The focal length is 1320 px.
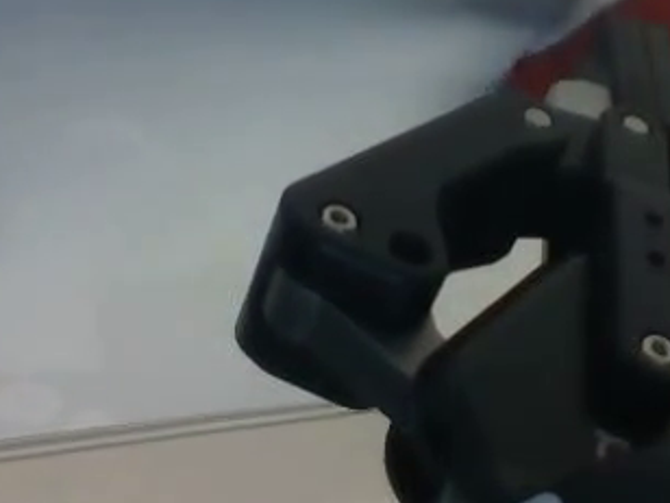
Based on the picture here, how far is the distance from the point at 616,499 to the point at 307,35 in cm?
16.5

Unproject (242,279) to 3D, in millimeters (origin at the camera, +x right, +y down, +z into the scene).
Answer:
(-24, 7, 353)

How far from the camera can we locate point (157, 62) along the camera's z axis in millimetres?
257

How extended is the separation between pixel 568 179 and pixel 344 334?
1.85 inches

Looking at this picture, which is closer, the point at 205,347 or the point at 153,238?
the point at 153,238

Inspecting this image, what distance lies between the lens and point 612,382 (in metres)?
0.13

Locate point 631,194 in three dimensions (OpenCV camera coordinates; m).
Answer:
(0.037, -0.007, 0.161)

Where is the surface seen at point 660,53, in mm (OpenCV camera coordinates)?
(56, -34, 224)

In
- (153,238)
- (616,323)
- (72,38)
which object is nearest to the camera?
(616,323)

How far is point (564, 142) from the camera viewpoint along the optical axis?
18.4 centimetres

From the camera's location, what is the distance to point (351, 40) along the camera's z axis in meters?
0.26

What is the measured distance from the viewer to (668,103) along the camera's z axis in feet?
0.66

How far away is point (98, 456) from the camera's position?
455mm

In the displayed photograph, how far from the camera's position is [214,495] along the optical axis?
0.53m

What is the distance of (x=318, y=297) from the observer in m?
0.15

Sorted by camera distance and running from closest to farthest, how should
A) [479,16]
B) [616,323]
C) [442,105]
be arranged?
1. [616,323]
2. [479,16]
3. [442,105]

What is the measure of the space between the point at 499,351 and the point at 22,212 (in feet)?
0.59

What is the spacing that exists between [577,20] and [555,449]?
0.545ft

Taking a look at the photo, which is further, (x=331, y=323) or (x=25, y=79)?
(x=25, y=79)

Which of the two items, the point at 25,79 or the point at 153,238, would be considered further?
the point at 153,238

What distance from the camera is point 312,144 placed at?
29.7 cm

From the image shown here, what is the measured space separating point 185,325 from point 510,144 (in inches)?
8.10

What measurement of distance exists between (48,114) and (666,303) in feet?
0.51
